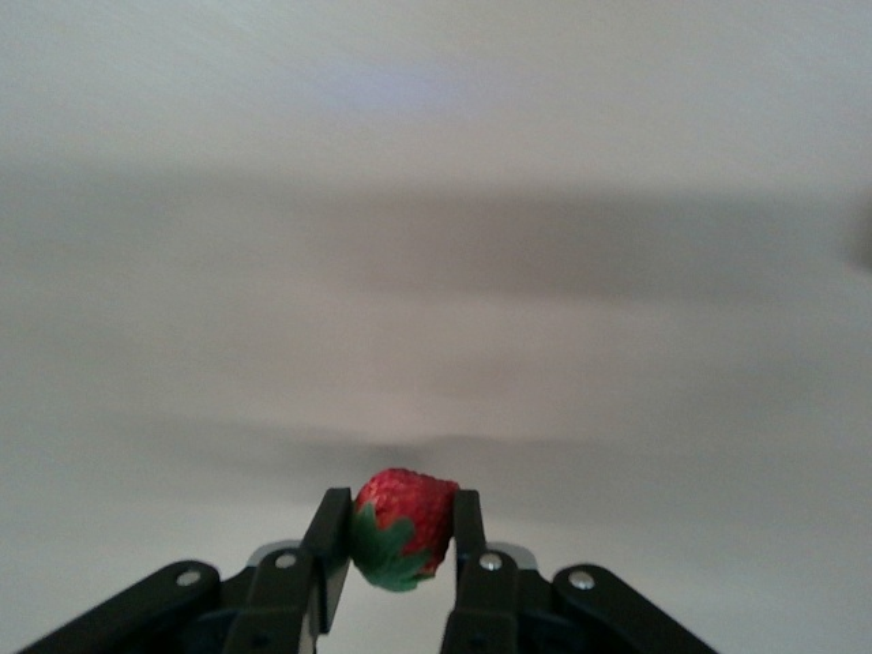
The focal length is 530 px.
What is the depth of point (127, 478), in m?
0.193
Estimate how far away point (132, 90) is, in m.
0.143
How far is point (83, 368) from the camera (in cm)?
17.6
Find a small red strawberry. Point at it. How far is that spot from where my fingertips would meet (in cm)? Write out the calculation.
Where the fingertips would meet: pixel (404, 521), depth ≈ 16.4 cm
Small red strawberry: pixel (403, 521), depth ≈ 13.8 cm
Ahead = object depth - fingertip depth = 13.8 - 16.4 = -2.6 cm
Right of the fingertips ≈ 0.2 cm
Down from the fingertips ≈ -1.0 cm
Total distance = √(ahead² + right² + down²) = √((-2.6)² + 0.2² + (-1.0)²) = 2.8 cm
